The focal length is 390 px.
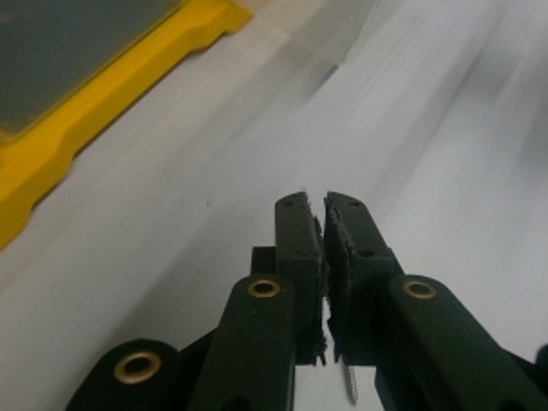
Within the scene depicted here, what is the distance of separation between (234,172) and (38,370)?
0.11 metres

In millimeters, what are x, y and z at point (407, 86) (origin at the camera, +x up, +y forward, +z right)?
(69, 224, 78)

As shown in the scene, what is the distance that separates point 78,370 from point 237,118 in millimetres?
129

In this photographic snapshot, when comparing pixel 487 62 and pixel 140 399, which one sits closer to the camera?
pixel 140 399

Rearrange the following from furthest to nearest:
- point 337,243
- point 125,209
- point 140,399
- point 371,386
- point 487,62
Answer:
point 487,62
point 125,209
point 371,386
point 337,243
point 140,399

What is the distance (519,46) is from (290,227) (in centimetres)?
25.3

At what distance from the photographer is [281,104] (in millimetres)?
207

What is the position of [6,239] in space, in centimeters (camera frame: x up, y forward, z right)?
(-1.3, 15.3, -10.4)

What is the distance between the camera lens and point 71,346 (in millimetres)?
144

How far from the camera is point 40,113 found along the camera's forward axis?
151 mm

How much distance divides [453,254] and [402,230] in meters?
0.03

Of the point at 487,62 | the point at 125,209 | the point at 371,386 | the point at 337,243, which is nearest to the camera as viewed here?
the point at 337,243

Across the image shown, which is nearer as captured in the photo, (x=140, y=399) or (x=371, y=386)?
(x=140, y=399)

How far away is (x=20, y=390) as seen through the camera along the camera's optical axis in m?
0.14

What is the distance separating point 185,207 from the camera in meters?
0.17

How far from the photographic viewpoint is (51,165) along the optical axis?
0.15 meters

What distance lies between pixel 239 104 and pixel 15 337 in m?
0.14

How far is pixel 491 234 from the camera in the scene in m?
0.19

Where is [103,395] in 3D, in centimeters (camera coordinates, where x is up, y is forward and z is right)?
(-2.5, 5.3, -2.3)

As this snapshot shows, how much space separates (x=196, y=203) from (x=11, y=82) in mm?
81

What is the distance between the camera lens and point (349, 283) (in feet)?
0.26

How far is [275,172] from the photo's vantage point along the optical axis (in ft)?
0.61
